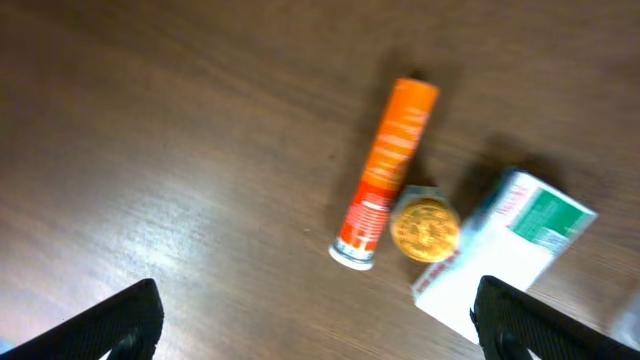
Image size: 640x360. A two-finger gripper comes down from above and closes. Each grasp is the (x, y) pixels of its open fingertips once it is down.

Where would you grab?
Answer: [[344, 186], [466, 221]]

